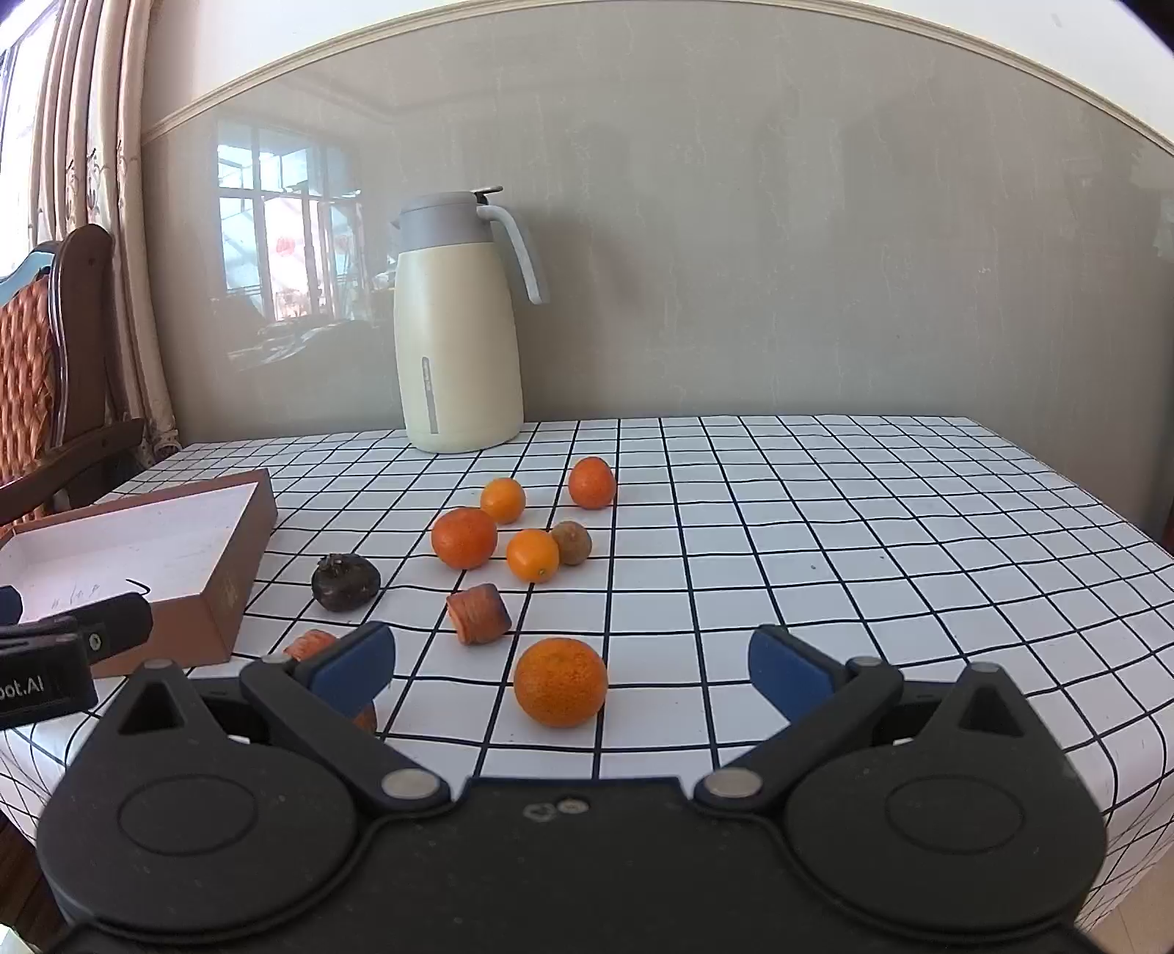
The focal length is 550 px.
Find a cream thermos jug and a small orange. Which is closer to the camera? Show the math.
Cream thermos jug: at (454, 312), depth ≈ 50.1 cm
Small orange: at (462, 534), depth ≈ 32.9 cm
Compare the depths: 32.9 < 50.1
Answer: small orange
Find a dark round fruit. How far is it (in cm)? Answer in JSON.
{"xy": [344, 581], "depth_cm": 29.6}
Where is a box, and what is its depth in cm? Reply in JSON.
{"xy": [189, 544], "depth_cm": 38.2}
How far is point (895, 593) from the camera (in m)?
0.278
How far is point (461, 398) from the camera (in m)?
0.528
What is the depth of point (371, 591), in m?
0.305
